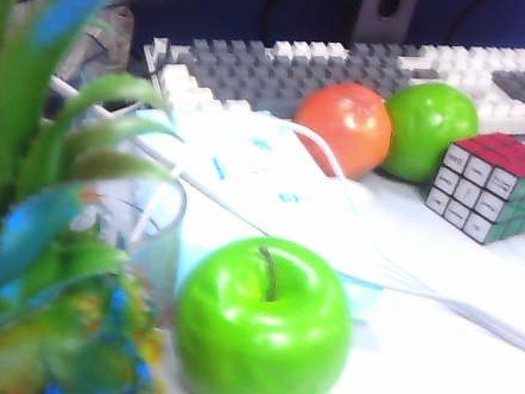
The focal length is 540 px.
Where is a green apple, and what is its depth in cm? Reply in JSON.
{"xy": [263, 325], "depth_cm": 21.3}
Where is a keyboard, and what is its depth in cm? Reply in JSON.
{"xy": [518, 97], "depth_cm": 53.5}
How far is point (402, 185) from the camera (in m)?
0.443
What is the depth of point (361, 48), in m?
0.556
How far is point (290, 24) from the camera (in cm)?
57.4
